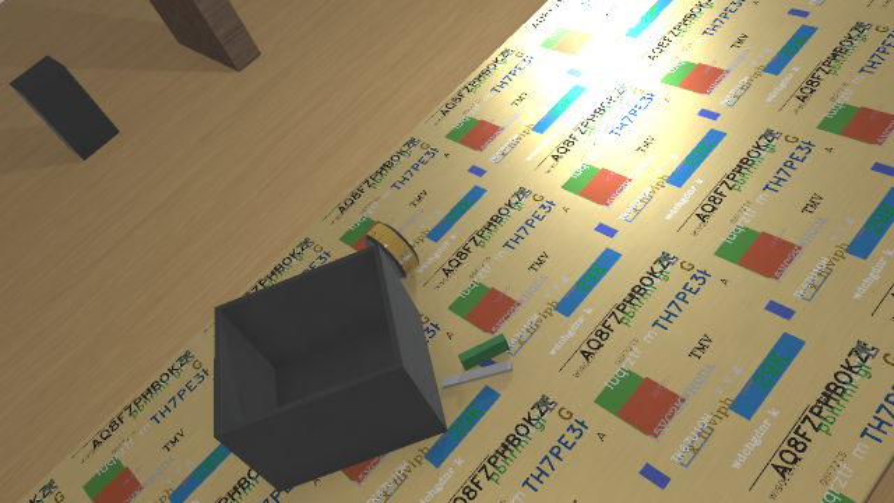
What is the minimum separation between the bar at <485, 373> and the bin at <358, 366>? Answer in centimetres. 0.7
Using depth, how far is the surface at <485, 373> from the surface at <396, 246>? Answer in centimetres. 22.4
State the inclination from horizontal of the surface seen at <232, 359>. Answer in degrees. 90
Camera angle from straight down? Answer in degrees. 43
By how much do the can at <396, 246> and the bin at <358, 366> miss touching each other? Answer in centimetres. 5.0
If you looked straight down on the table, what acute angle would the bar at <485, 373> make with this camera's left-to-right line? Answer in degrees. 6
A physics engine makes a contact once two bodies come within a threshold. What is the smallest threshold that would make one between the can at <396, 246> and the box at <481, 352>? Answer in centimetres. 16.3
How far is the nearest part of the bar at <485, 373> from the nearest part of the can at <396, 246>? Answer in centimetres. 17.3
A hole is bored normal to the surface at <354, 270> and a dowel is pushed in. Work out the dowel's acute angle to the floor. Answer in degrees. 0
